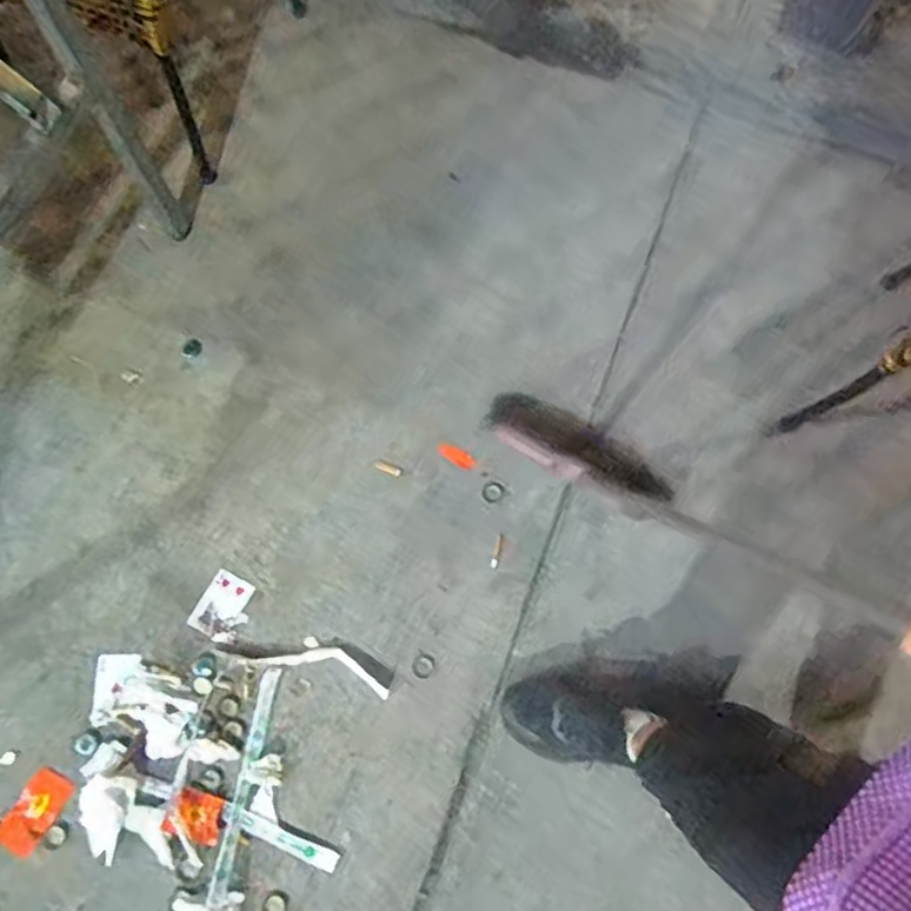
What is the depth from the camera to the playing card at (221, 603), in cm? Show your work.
Edges: (243, 579), (207, 637)
True size across the line of sight ≈ 9.5 cm
Size in the image = √((243 − 207)² + (637 − 579)²) = 68 px
Focal length ≈ 770 px
Depth = focal length × true size / size in the image = 770 × 9.5 / 68 = 107.6 cm
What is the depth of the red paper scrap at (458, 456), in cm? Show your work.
Edges: (437, 445), (473, 466)
True size across the line of sight ≈ 6.2 cm
Size in the image = √((473 − 437)² + (466 − 445)²) = 42 px
Depth = focal length × true size / size in the image = 770 × 6.2 / 42 = 113.7 cm
